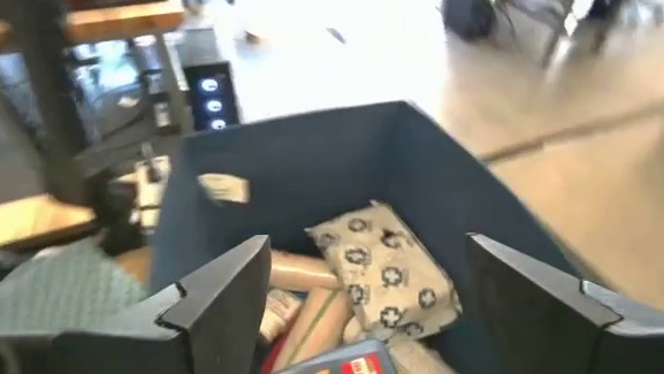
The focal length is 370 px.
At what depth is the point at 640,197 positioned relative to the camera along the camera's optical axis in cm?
177.2

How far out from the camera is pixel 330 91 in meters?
2.326

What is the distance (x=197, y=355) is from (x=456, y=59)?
9.792ft

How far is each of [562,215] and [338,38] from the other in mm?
1988

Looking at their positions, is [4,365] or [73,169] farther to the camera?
[73,169]

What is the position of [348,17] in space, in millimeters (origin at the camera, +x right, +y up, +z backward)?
(140, 1446, -3208)

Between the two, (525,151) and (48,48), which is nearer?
(48,48)

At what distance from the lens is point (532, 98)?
2352mm

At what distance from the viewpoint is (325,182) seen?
439 millimetres

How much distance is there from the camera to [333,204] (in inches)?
18.32

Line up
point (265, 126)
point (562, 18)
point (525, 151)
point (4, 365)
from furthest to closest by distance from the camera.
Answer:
point (562, 18)
point (525, 151)
point (265, 126)
point (4, 365)

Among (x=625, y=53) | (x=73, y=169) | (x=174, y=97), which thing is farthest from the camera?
(x=625, y=53)

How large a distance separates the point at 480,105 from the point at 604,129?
72.3 centimetres

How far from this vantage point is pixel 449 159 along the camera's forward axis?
383mm

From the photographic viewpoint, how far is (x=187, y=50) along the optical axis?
1881 millimetres

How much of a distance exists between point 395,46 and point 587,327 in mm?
3024

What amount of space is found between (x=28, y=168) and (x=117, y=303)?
5.296 feet

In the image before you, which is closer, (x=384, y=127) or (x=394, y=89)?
(x=384, y=127)

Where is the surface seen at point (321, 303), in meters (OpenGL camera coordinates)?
(-0.012, -0.136, -0.438)

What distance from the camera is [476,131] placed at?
209.5 centimetres

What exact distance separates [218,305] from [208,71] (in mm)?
1872

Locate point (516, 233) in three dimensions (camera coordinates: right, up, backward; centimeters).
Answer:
(16.7, -4.2, -33.3)

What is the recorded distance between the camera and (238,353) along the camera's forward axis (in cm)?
8.0
